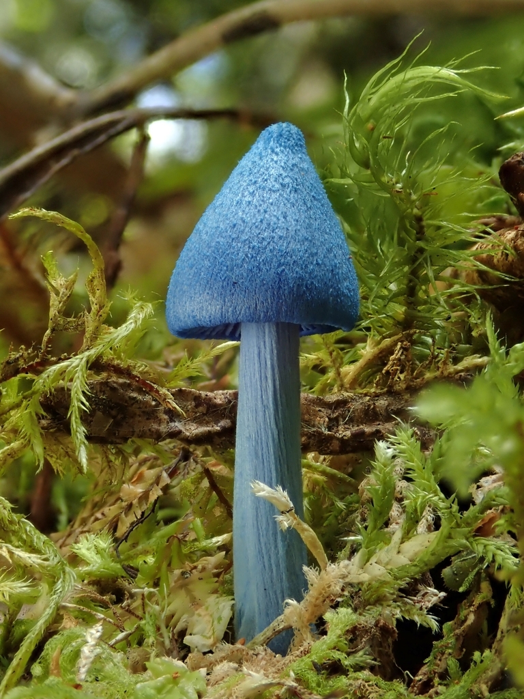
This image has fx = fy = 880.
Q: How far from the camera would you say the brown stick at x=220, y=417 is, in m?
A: 0.100m.
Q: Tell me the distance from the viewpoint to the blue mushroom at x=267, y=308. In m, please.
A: 0.085m.
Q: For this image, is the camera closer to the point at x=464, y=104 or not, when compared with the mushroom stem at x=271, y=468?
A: No.
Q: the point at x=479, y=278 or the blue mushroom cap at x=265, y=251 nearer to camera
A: The blue mushroom cap at x=265, y=251.
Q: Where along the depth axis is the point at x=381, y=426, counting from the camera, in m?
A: 0.099m.
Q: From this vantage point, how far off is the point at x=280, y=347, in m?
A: 0.093m.
